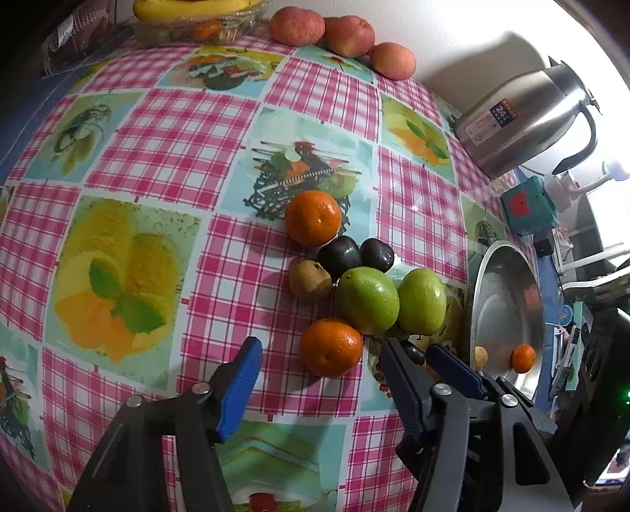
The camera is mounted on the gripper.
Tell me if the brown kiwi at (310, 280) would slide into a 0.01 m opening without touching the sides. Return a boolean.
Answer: False
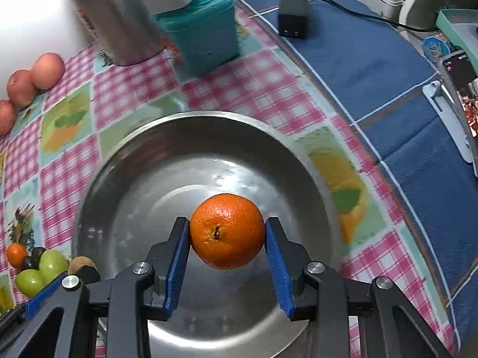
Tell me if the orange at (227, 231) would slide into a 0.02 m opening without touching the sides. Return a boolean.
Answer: False
